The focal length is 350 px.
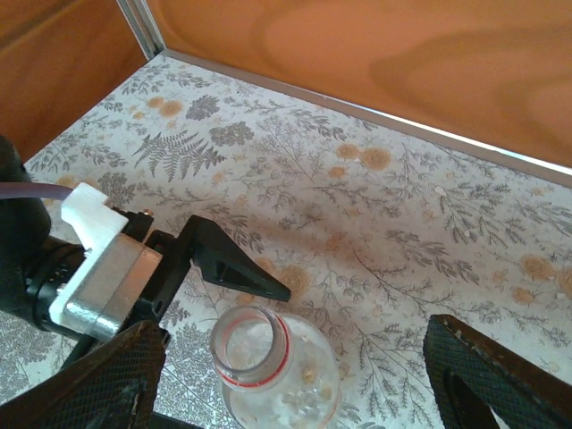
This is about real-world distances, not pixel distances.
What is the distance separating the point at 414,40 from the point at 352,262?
0.946 feet

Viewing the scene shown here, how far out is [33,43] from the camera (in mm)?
579

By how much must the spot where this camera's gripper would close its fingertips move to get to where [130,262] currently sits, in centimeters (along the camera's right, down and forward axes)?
(-7.4, -1.2, 6.2)

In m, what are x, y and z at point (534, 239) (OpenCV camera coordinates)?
(0.270, 0.024, 0.376)

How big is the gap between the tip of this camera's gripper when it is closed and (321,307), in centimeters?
28.4

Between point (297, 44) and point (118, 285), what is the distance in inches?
19.61

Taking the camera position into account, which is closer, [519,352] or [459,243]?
[519,352]

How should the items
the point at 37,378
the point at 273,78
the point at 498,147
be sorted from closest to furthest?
the point at 37,378 < the point at 498,147 < the point at 273,78

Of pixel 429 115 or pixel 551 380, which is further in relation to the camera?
pixel 429 115

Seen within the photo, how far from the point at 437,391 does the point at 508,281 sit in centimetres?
32.9

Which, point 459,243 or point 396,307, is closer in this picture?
point 396,307

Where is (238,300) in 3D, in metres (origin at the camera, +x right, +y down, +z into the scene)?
(-0.055, 0.093, 0.390)

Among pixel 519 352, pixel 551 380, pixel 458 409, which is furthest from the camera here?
pixel 519 352

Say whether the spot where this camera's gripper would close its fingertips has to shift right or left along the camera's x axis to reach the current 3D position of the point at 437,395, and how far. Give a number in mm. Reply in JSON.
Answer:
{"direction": "right", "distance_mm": 36}

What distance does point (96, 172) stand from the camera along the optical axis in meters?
0.536

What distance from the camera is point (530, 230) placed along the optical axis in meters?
0.383

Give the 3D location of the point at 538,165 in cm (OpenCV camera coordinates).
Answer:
(31.6, -6.6, 43.4)

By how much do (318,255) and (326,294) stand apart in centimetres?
4.9

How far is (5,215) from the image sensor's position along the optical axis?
184 millimetres

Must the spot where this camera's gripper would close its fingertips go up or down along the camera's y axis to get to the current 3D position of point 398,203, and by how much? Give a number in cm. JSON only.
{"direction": "up", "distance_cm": 5.0}

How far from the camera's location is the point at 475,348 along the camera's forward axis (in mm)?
71

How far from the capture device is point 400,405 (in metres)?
0.311

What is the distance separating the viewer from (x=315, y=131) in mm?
513

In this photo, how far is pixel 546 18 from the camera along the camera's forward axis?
1.128 ft

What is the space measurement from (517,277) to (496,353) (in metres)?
0.352

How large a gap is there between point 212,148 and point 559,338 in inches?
18.63

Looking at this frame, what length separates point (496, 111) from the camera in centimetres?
43.9
